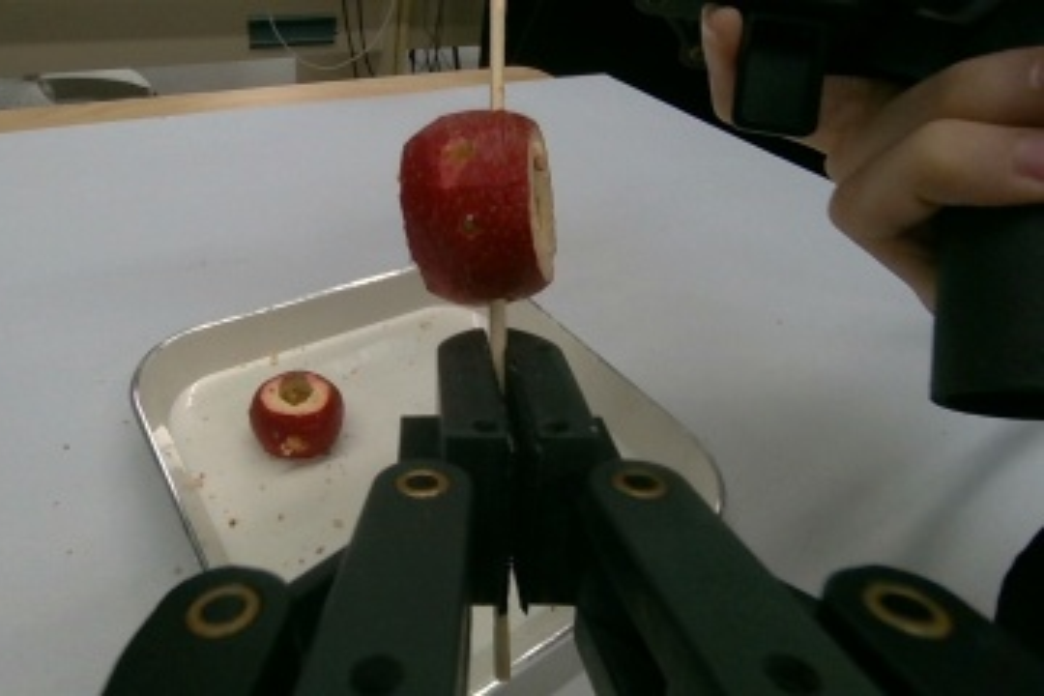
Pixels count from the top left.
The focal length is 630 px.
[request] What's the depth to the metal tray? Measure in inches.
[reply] ~8.1 inches.
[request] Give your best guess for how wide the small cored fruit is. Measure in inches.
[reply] ~1.1 inches.
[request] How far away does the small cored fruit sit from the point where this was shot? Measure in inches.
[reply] ~7.5 inches.
